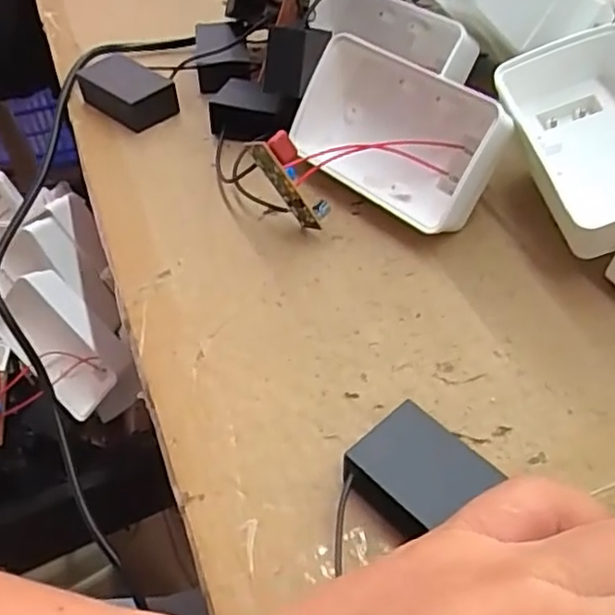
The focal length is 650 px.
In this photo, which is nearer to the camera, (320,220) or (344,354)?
(344,354)

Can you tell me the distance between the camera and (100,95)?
343mm

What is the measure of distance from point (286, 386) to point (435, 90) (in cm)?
13.6

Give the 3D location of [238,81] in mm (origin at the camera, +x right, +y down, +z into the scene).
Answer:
(-35, -116, 334)

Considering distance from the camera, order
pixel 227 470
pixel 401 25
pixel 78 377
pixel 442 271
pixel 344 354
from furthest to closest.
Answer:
pixel 78 377 → pixel 401 25 → pixel 442 271 → pixel 344 354 → pixel 227 470

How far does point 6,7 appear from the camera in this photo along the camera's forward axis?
0.81 meters

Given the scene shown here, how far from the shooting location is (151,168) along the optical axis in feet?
1.07

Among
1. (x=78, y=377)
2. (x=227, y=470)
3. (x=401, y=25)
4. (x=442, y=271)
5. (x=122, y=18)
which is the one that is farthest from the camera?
(x=122, y=18)

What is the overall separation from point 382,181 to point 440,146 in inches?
1.11

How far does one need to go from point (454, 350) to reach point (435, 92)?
10.8cm

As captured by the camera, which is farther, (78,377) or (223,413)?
(78,377)

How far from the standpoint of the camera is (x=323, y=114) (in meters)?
0.30

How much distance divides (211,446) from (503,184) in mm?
178

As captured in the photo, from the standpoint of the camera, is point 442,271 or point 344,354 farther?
point 442,271

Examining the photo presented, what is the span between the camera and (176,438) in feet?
0.71

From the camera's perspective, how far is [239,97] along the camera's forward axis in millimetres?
325

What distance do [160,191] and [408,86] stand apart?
0.12m

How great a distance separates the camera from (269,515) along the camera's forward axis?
19.9cm

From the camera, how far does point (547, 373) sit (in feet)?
0.75

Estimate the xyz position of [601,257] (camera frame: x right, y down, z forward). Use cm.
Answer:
(11.0, -1.9, 24.5)

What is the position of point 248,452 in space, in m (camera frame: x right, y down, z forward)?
(-0.019, 0.047, 0.212)

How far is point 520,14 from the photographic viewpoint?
0.29m

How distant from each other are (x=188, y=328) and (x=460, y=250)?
0.380 ft
